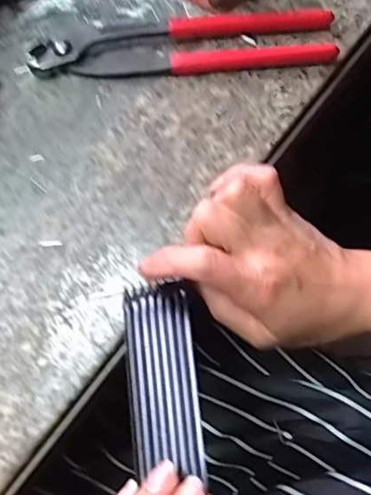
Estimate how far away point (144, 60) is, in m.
0.323
